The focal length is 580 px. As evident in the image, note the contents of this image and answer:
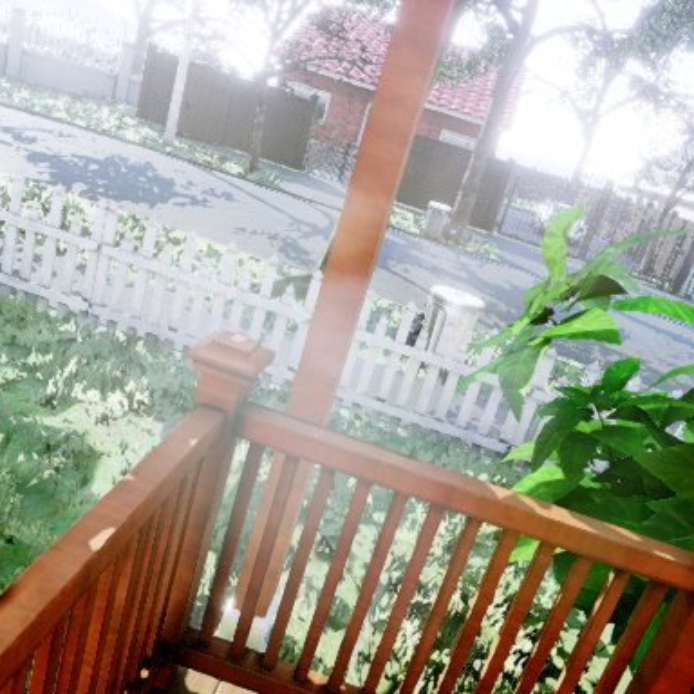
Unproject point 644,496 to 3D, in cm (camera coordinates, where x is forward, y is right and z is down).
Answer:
(268, 141, 69)

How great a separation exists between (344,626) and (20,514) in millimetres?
1804

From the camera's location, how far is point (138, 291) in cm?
539

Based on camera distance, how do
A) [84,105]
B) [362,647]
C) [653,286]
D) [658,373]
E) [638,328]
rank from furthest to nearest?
[84,105] > [653,286] > [638,328] > [658,373] > [362,647]

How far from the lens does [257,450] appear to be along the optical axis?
1.53 metres

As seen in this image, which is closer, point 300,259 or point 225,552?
point 225,552

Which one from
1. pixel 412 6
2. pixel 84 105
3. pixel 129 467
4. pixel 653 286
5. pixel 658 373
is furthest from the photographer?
pixel 84 105

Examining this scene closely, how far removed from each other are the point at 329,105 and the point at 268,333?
2055 centimetres

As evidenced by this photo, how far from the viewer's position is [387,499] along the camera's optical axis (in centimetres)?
430

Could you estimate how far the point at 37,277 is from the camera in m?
6.36

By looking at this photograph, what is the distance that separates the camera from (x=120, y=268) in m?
5.35

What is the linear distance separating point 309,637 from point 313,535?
1.05 feet

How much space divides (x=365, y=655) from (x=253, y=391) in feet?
8.81

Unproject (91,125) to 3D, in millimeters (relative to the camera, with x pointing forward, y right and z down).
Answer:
(16989, -7349, -6526)

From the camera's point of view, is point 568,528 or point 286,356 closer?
point 568,528

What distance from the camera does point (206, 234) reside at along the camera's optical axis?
10.2 metres

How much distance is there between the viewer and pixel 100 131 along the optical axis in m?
16.7

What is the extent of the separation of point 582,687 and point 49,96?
74.3 feet

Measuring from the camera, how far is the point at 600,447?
10.1ft

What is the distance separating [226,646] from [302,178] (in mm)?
18509

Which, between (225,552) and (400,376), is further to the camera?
(400,376)

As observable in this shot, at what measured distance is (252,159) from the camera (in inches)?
681

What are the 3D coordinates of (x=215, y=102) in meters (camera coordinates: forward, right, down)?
(19.86, -4.49, -8.62)
